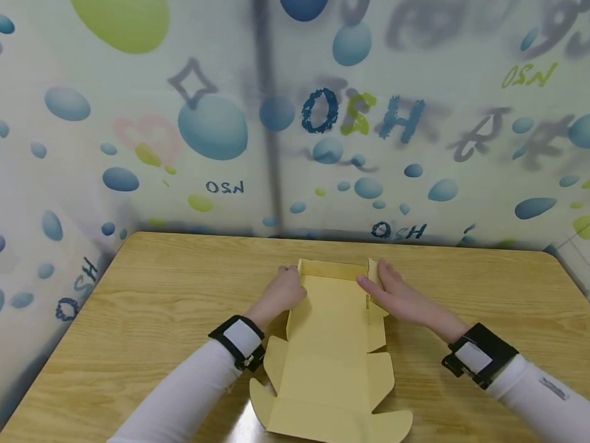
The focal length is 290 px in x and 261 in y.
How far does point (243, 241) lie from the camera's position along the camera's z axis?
688 mm

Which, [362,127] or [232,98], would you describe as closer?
[232,98]

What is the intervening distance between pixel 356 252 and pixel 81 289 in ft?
1.858

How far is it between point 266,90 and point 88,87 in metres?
0.281

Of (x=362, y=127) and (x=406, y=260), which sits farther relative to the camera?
(x=406, y=260)

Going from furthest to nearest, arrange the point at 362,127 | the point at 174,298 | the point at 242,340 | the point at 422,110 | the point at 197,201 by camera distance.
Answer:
the point at 197,201 → the point at 174,298 → the point at 362,127 → the point at 422,110 → the point at 242,340

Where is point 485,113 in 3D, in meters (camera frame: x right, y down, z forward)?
(0.305, -0.192, 0.468)

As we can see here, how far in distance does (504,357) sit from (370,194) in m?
0.375

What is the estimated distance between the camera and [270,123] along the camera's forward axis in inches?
19.32

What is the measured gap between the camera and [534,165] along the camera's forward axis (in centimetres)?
53.1

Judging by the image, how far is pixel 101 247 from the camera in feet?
2.068

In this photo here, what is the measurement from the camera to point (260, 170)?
568mm

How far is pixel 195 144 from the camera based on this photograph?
53.3cm

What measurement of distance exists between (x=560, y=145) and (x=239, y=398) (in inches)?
27.44

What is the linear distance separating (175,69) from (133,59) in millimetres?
59

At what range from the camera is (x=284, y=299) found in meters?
0.470

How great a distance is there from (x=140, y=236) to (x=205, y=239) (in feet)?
0.525

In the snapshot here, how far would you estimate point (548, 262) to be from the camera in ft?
2.160

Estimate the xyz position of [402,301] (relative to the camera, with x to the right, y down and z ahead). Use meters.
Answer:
(0.160, 0.132, 0.438)

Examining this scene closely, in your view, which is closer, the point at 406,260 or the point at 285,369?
the point at 285,369

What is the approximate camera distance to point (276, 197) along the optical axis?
62.2cm

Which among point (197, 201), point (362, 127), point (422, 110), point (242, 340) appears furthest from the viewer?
point (197, 201)

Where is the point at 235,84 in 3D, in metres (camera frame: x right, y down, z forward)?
(-0.089, -0.231, 0.444)
